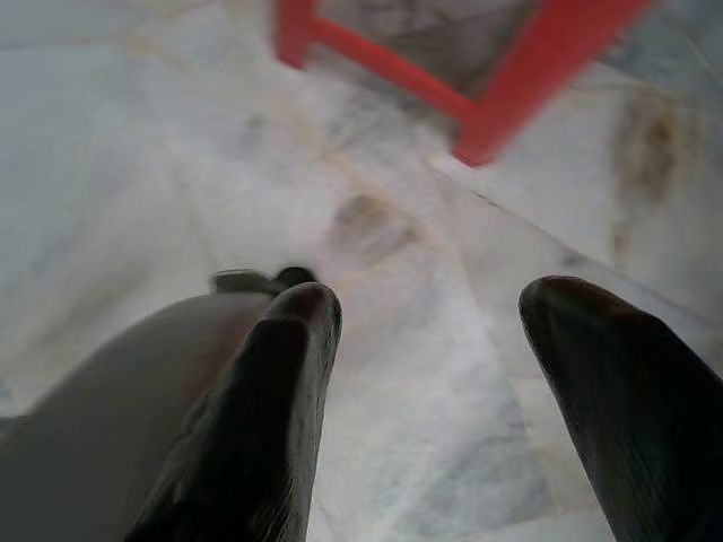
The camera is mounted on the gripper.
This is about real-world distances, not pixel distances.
Query: Please give distance of the spot at (394, 213) from the spot at (607, 265).
Result: Around 31.2 cm
Query: Taking depth into account, what's the distance between the spot at (380, 140) and the spot at (369, 239)?
Result: Around 13.3 cm
Query: How far does the spot at (340, 470) sit from the spot at (391, 200)?
Result: Around 37.0 cm
Query: depth of the spot at (369, 239)
Result: Around 61.3 cm
Query: What's the z-distance of the spot at (340, 470) from the camera?
Result: Around 62.0 cm
Query: Range to the spot at (615, 178)?
Result: Around 64.1 cm
Query: Checking: how far is the spot at (380, 140) from my camera right now?
Result: Around 60.7 cm
Query: The spot at (391, 200) — depth?
Result: Around 61.2 cm
